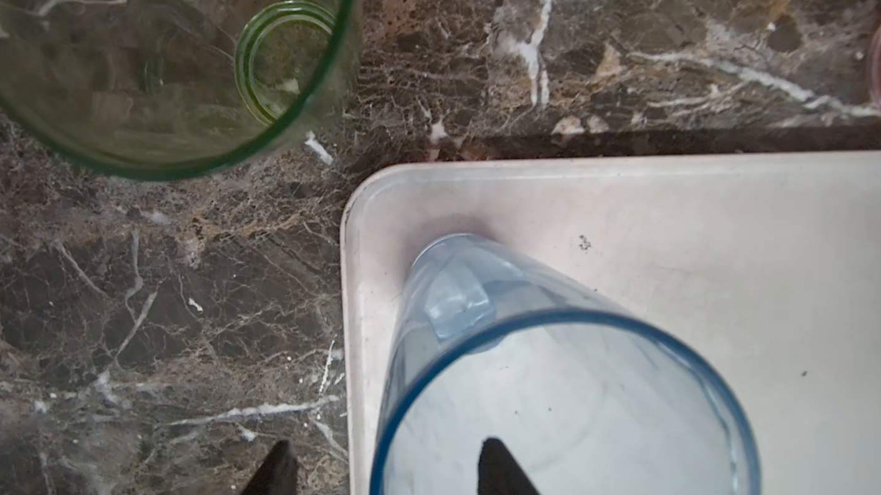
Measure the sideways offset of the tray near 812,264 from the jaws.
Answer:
0.224 m to the right, roughly.
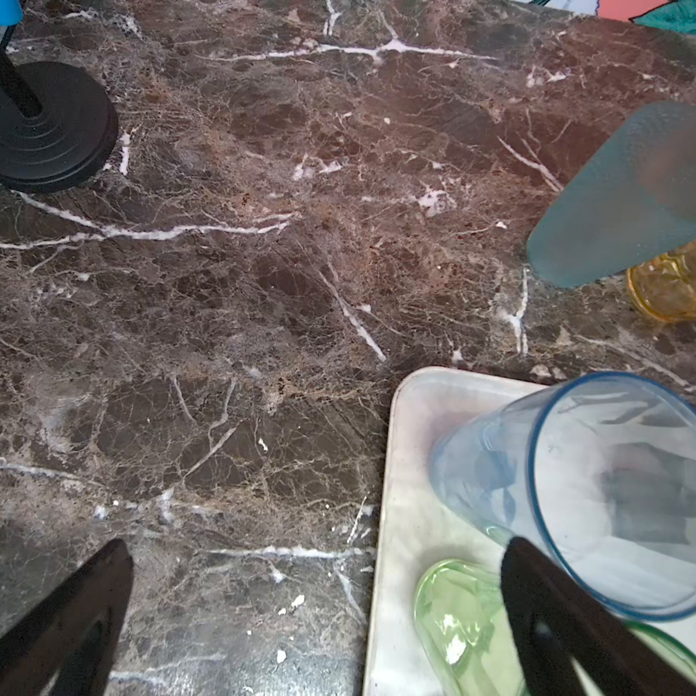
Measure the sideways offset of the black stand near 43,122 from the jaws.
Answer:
0.215 m to the left, roughly.
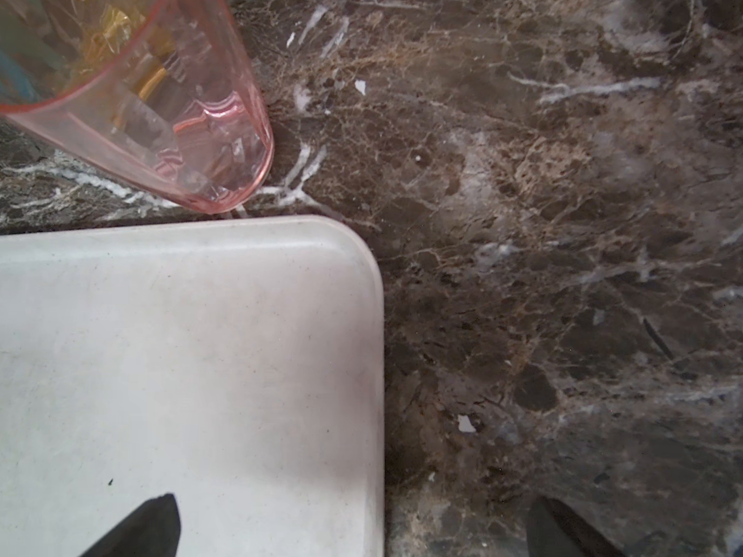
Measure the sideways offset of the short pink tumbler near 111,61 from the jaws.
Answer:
0.061 m to the left, roughly.
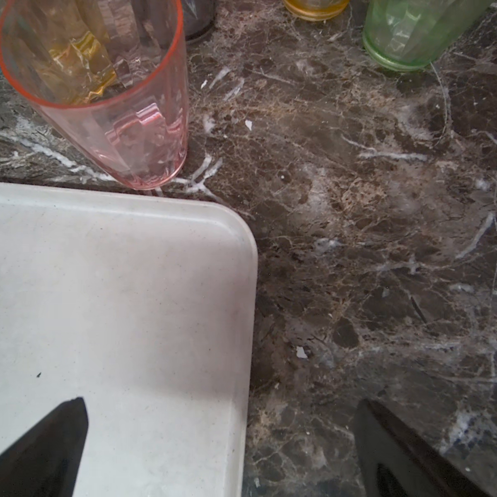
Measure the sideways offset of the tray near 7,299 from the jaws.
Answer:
0.142 m to the left, roughly.
